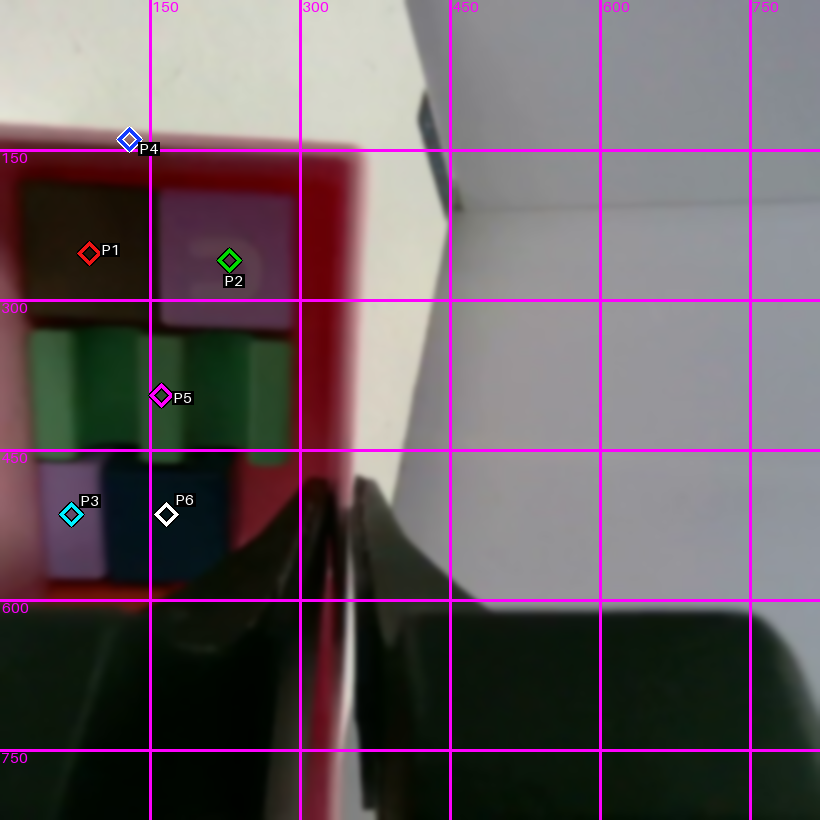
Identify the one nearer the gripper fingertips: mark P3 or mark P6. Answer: mark P6
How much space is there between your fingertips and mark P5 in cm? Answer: 4.5 centimeters
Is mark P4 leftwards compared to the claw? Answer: yes
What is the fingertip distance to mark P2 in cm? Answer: 5.6 centimeters
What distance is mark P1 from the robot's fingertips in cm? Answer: 7.3 centimeters
